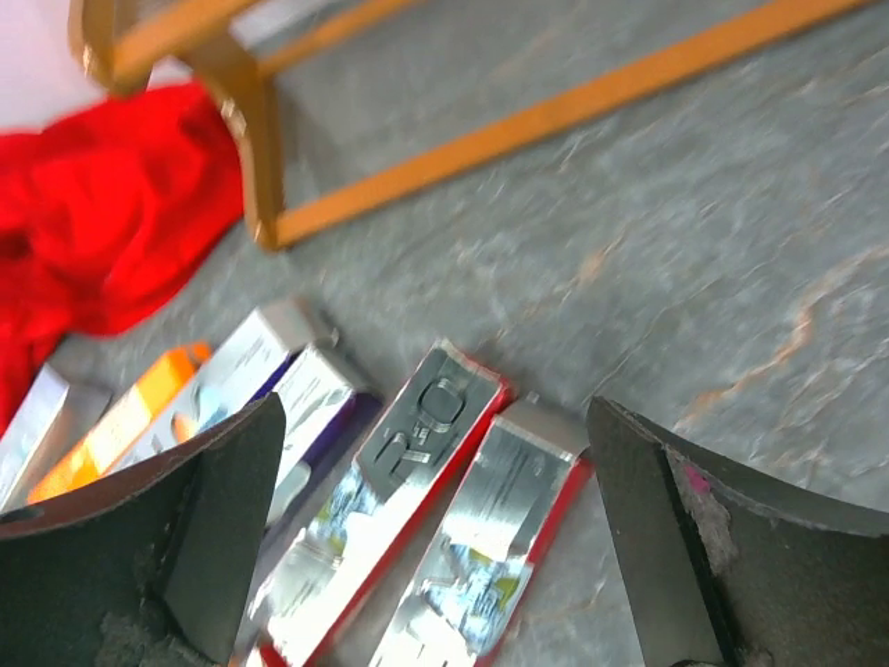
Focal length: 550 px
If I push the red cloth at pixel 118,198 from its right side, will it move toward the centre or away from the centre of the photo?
away from the centre
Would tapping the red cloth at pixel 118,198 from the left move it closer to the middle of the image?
yes
